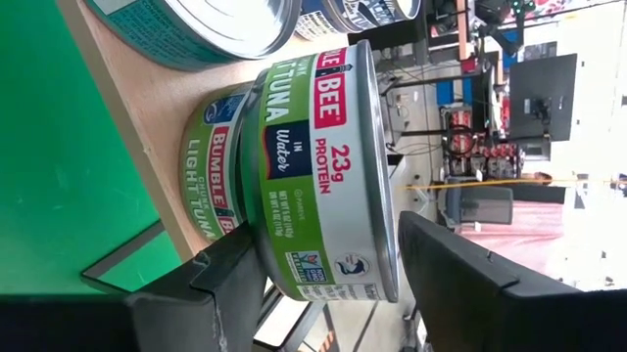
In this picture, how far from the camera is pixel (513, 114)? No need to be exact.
258 centimetres
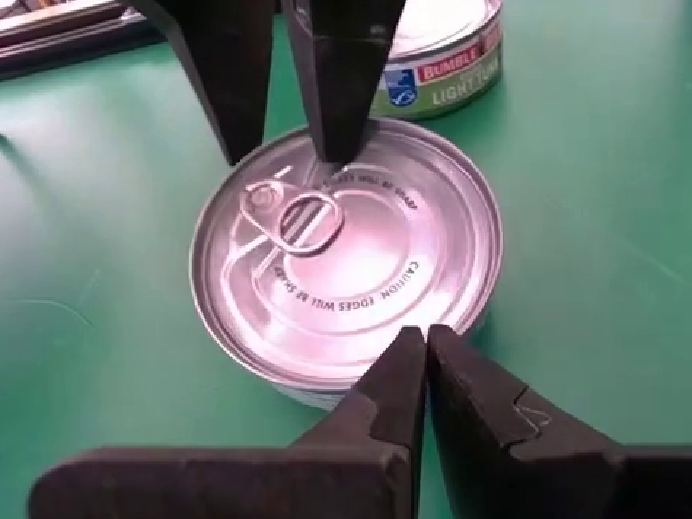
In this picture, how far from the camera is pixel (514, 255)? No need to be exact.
14 centimetres
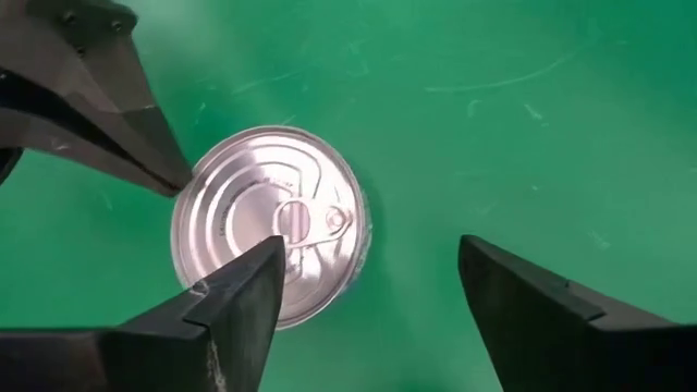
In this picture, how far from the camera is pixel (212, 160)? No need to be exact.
16 centimetres
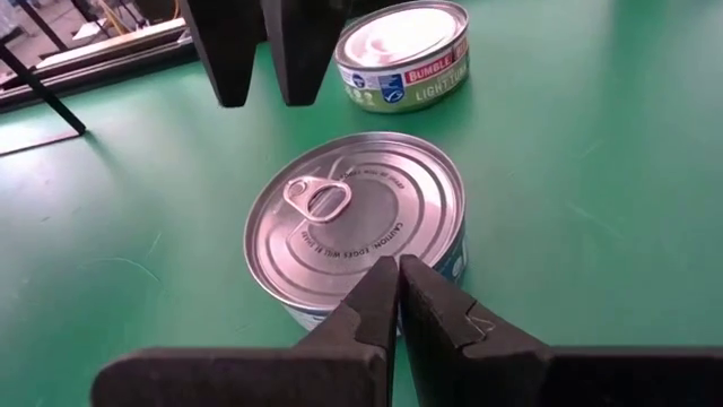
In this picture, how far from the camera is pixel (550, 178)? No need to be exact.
16 centimetres
